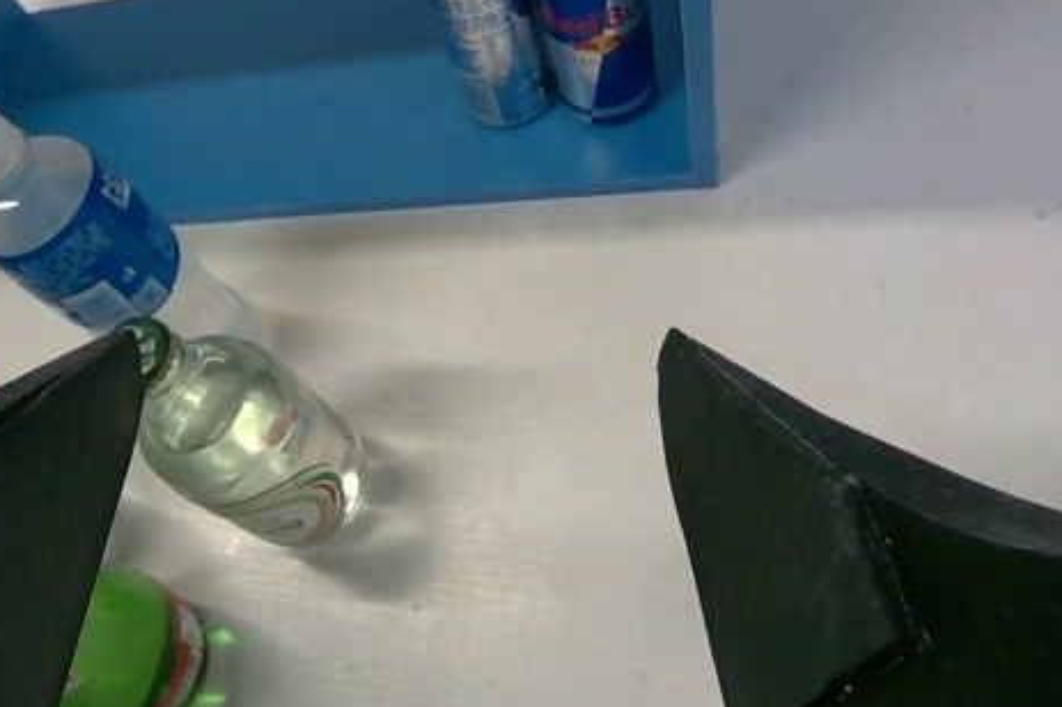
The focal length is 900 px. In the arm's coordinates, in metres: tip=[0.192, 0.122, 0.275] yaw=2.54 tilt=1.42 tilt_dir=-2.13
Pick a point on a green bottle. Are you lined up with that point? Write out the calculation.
Green bottle: at (136, 678)
Going straight down, the gripper lands at: (609, 616)
Gap right in the picture ≈ -0.182 m
Gap up in the picture ≈ -0.025 m
Picture right, in the arm's axes = (cos(yaw), sin(yaw)) = (cos(2.54), sin(2.54)) = (-0.824, 0.566)
Picture up, in the arm's axes = (-sin(yaw), cos(yaw)) = (-0.566, -0.824)
Move = gap right × picture right + gap up × picture up = -0.182 × (-0.824, 0.566) + (-0.025) × (-0.566, -0.824) = (0.164, -0.082) m
Goal = tip + move = (0.192, 0.122) + (0.164, -0.082) = (0.356, 0.040) m
Length of the move = √(0.164² + (-0.082)²) = 0.183 m
Lined up (within 0.02 m)? 0.183 ≥ 0.02, so no
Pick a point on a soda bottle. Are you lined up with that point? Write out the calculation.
Soda bottle: at (237, 434)
Going straight down, the gripper lands at: (609, 616)
Gap right in the picture ≈ -0.115 m
Gap up in the picture ≈ 0.049 m
Picture right, in the arm's axes = (cos(yaw), sin(yaw)) = (cos(2.54), sin(2.54)) = (-0.824, 0.566)
Picture up, in the arm's axes = (-sin(yaw), cos(yaw)) = (-0.566, -0.824)
Move = gap right × picture right + gap up × picture up = -0.115 × (-0.824, 0.566) + 0.049 × (-0.566, -0.824) = (0.067, -0.105) m
Goal = tip + move = (0.192, 0.122) + (0.067, -0.105) = (0.259, 0.017) m
Length of the move = √(0.067² + (-0.105)²) = 0.125 m
Lined up (within 0.02 m)? 0.125 ≥ 0.02, so no
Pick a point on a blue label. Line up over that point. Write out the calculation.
Blue label: at (111, 269)
Going straight down, the gripper lands at: (609, 616)
Gap right in the picture ≈ -0.177 m
Gap up in the picture ≈ 0.124 m
Picture right, in the arm's axes = (cos(yaw), sin(yaw)) = (cos(2.54), sin(2.54)) = (-0.824, 0.566)
Picture up, in the arm's axes = (-sin(yaw), cos(yaw)) = (-0.566, -0.824)
Move = gap right × picture right + gap up × picture up = -0.177 × (-0.824, 0.566) + 0.124 × (-0.566, -0.824) = (0.076, -0.202) m
Goal = tip + move = (0.192, 0.122) + (0.076, -0.202) = (0.268, -0.080) m
Length of the move = √(0.076² + (-0.202)²) = 0.216 m
Lined up already (within 0.02 m)? 0.216 ≥ 0.02, so no
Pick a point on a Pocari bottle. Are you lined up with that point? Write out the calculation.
Pocari bottle: at (53, 216)
Going straight down, the gripper lands at: (609, 616)
Gap right in the picture ≈ -0.181 m
Gap up in the picture ≈ 0.129 m
Picture right, in the arm's axes = (cos(yaw), sin(yaw)) = (cos(2.54), sin(2.54)) = (-0.824, 0.566)
Picture up, in the arm's axes = (-sin(yaw), cos(yaw)) = (-0.566, -0.824)
Move = gap right × picture right + gap up × picture up = -0.181 × (-0.824, 0.566) + 0.129 × (-0.566, -0.824) = (0.076, -0.209) m
Goal = tip + move = (0.192, 0.122) + (0.076, -0.209) = (0.268, -0.087) m
Length of the move = √(0.076² + (-0.209)²) = 0.222 m
Lined up (within 0.02 m)? 0.222 ≥ 0.02, so no
